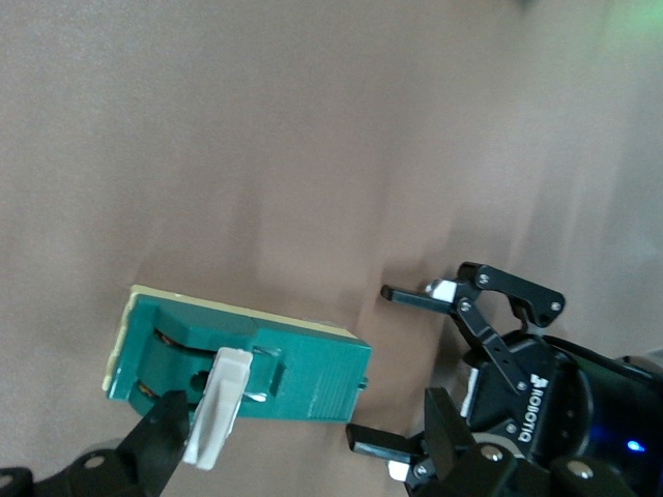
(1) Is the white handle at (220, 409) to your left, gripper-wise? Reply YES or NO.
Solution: YES.
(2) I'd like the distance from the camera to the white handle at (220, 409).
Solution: 14.0 cm.
